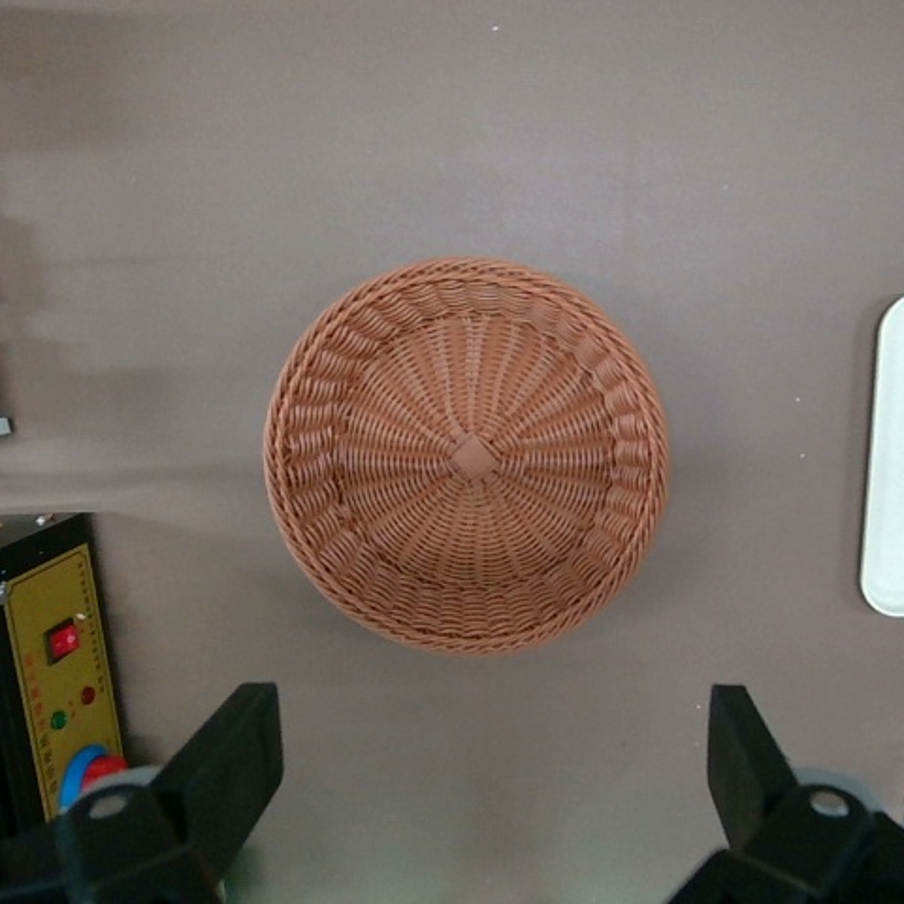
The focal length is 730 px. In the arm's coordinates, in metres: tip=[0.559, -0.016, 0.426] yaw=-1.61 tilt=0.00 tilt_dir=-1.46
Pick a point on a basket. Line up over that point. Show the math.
Basket: pixel (468, 432)
Spot straight below the gripper: (535, 441)
Error right in the image ≈ -0.052 m
Error up in the image ≈ 0.008 m
Image right, in the arm's axes = (cos(yaw), sin(yaw)) = (cos(-1.61), sin(-1.61)) = (-0.039, -0.999)
Image up, in the arm's axes = (-sin(yaw), cos(yaw)) = (0.999, -0.039)
Move = error right · image right + error up · image up = -0.052 · (-0.039, -0.999) + 0.008 · (0.999, -0.039) = (0.010, 0.052) m
Goal = tip + move = (0.559, -0.016) + (0.010, 0.052) = (0.569, 0.036) m
Distance to move = √(0.010² + 0.052²) = 0.053 m
Lined up before moving (within 0.02 m)? 0.053 ≥ 0.02, so no
